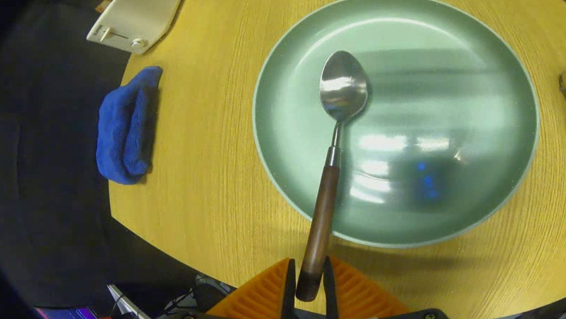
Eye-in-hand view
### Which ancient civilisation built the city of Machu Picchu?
The Inca civilisation

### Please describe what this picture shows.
A spoon with a dark brown handle extends from an orange gripper over a pale green plate on a yellowish wooden table, with a blue cloth near the table's edge.

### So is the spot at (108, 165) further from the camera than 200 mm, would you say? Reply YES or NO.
YES

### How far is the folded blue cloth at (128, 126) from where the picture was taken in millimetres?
Looks like 267 mm.

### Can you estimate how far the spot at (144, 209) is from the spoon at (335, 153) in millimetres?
roughly 317 mm

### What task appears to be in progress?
Picking up or placing a spoon

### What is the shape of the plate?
Round

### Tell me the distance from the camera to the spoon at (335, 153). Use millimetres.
Somewhere near 147 mm.

